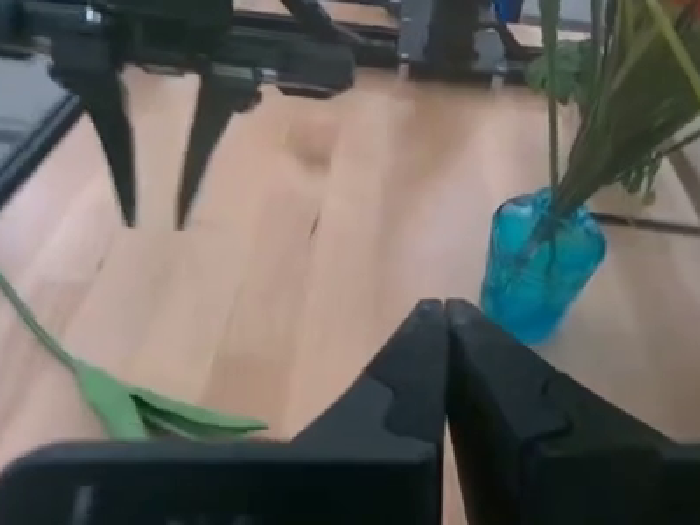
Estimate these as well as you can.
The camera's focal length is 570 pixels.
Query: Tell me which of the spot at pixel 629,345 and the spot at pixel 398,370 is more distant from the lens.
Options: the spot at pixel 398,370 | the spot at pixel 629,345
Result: the spot at pixel 629,345
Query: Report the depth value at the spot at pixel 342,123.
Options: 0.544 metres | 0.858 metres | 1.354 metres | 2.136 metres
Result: 0.544 metres
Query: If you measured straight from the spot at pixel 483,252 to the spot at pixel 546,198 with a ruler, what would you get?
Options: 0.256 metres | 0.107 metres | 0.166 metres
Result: 0.107 metres
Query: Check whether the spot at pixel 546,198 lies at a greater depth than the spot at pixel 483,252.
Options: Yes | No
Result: No
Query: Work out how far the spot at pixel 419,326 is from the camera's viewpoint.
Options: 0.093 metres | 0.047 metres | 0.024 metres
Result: 0.093 metres
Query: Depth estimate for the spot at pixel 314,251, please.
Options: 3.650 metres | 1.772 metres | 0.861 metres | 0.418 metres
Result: 0.418 metres
